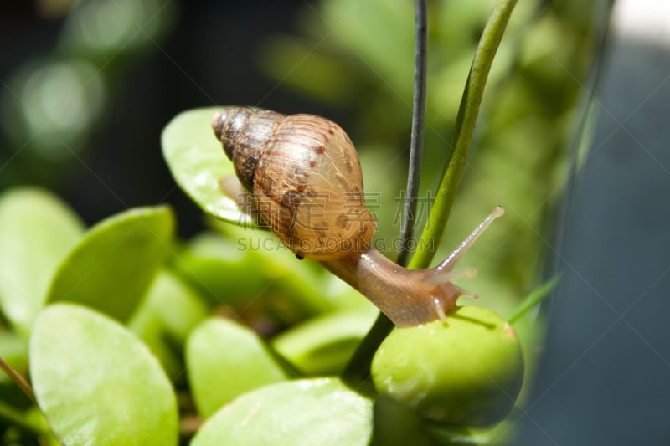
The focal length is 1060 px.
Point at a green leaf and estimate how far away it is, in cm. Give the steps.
Position in the image: (116, 261)
Endpoints: (48, 299), (170, 212)
Span in the image = √((170 - 48)² + (299 - 212)²) = 150 px
Physical span ≈ 2.1 cm
Depth = focal length × physical span / span in the image = 1060 × 2.1 / 150 = 14.8 cm
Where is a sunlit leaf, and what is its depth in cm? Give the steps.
Position in the image: (291, 417)
Endpoints: (201, 428), (370, 410)
Span in the image = √((370 - 201)² + (428 - 410)²) = 170 px
Physical span ≈ 2.0 cm
Depth = focal length × physical span / span in the image = 1060 × 2.0 / 170 = 12.5 cm
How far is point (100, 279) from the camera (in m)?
0.151
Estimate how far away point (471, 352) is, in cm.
11.8
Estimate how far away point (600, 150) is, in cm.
10.9
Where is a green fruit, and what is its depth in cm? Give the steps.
Position in the image: (454, 368)
Endpoints: (372, 368), (523, 366)
Span in the image = √((523 - 372)² + (368 - 366)²) = 151 px
Physical span ≈ 1.7 cm
Depth = focal length × physical span / span in the image = 1060 × 1.7 / 151 = 11.9 cm
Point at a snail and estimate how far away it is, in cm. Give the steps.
Position in the image: (330, 210)
Endpoints: (222, 110), (443, 313)
Span in the image = √((443 - 222)² + (313 - 110)²) = 300 px
Physical span ≈ 4.2 cm
Depth = focal length × physical span / span in the image = 1060 × 4.2 / 300 = 14.8 cm
